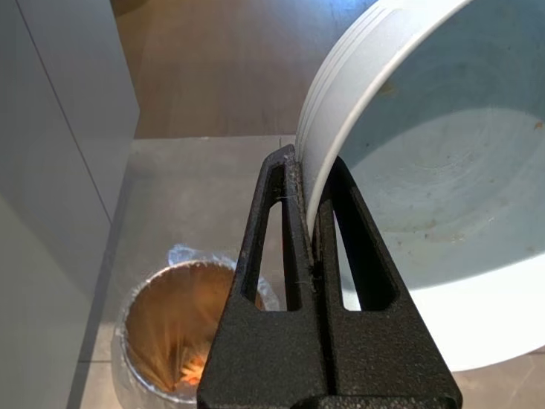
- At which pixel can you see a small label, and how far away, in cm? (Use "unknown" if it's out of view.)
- unknown
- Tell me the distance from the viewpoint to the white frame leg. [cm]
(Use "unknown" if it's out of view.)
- unknown
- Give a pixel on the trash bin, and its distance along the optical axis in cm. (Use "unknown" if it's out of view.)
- (178,329), 75.3 centimeters
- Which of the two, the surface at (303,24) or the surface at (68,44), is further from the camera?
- The surface at (303,24)
